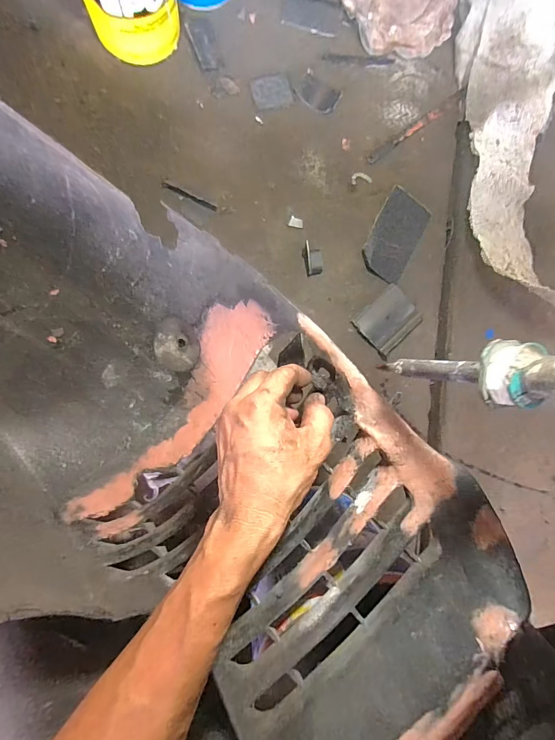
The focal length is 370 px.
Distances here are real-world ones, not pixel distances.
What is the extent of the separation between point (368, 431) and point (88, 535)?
274 mm

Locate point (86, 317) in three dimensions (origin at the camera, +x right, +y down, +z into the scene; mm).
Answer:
(-236, -64, 456)

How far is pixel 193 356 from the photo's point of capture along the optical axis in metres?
0.421

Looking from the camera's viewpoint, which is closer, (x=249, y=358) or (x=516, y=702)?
(x=516, y=702)

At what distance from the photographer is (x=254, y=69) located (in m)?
0.493

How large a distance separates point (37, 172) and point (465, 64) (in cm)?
57.9

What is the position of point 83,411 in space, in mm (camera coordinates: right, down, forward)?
(-229, 49, 436)

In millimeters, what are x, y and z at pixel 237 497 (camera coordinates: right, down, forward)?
(-28, 88, 257)

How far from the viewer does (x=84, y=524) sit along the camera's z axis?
357 millimetres

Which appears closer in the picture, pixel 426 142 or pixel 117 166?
pixel 117 166

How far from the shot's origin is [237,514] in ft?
0.822

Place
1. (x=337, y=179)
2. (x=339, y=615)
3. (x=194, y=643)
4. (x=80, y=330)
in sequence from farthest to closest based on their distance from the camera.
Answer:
1. (x=337, y=179)
2. (x=80, y=330)
3. (x=339, y=615)
4. (x=194, y=643)

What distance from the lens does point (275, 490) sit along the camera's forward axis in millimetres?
250

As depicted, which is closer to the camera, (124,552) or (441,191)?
(124,552)

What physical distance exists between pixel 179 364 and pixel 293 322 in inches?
6.60

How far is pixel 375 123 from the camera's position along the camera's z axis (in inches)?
20.09

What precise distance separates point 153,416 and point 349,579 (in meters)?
0.265

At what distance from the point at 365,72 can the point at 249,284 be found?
402 mm

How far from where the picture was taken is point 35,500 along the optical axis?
35.4 centimetres

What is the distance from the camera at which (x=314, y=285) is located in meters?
0.503

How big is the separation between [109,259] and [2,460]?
0.239 m

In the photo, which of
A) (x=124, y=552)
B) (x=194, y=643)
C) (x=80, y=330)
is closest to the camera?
(x=194, y=643)

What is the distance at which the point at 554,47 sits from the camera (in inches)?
20.34
